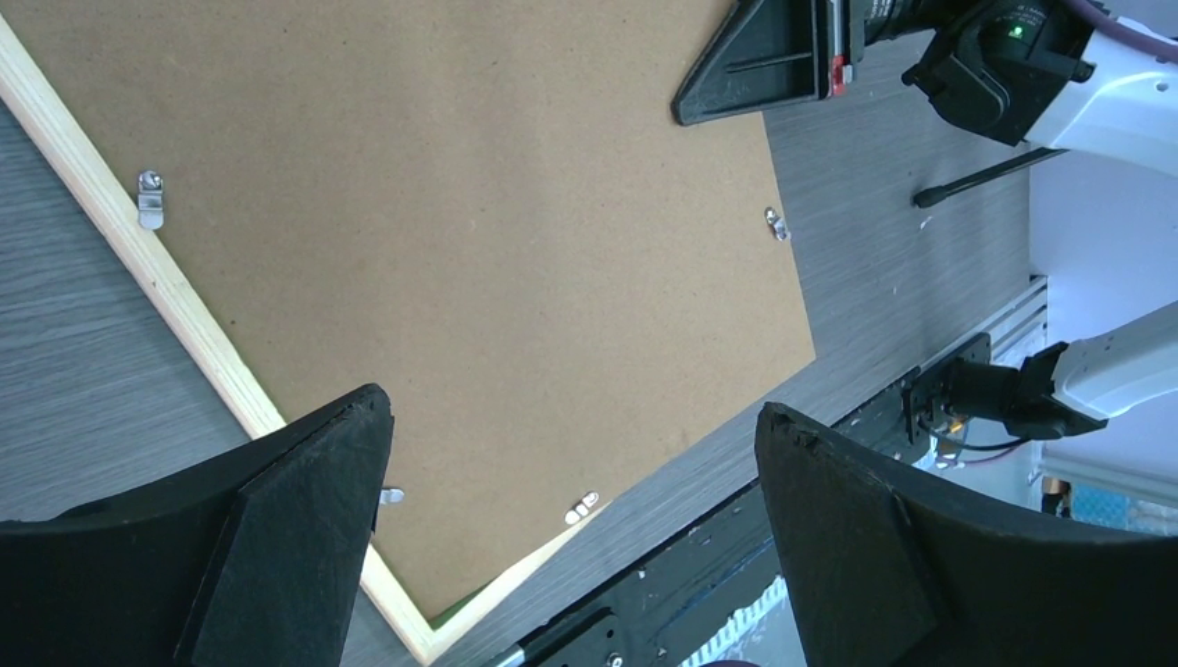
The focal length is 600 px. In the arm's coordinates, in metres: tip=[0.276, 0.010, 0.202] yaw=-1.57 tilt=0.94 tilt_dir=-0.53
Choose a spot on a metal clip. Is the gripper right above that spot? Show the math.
Metal clip: at (149, 179)
Going straight down, the gripper lands at: (364, 339)
Gap right in the picture: about -0.087 m
Gap up in the picture: about 0.072 m
Picture right, in the arm's axes = (cos(yaw), sin(yaw)) = (cos(-1.57), sin(-1.57)) = (0.001, -1.000)
Picture up, in the arm's axes = (-sin(yaw), cos(yaw)) = (1.000, 0.001)
Move = gap right * picture right + gap up * picture up = -0.087 * (0.001, -1.000) + 0.072 * (1.000, 0.001) = (0.072, 0.087) m
Target = tip + move = (0.276, 0.010) + (0.072, 0.087) = (0.348, 0.097) m
Distance to move = sqrt(0.072^2 + 0.087^2) = 0.113 m
Lined up (within 0.02 m)? 0.113 >= 0.02, so no
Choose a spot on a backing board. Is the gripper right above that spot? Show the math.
Backing board: at (460, 232)
Going straight down, the gripper lands at: (364, 339)
Gap right in the picture: about 0.054 m
Gap up in the picture: about 0.056 m
Picture right, in the arm's axes = (cos(yaw), sin(yaw)) = (cos(-1.57), sin(-1.57)) = (0.001, -1.000)
Picture up, in the arm's axes = (-sin(yaw), cos(yaw)) = (1.000, 0.001)
Move = gap right * picture right + gap up * picture up = 0.054 * (0.001, -1.000) + 0.056 * (1.000, 0.001) = (0.056, -0.054) m
Target = tip + move = (0.276, 0.010) + (0.056, -0.054) = (0.332, -0.044) m
Distance to move = sqrt(0.056^2 + (-0.054)^2) = 0.078 m
Lined up (within 0.02 m)? 0.078 >= 0.02, so no
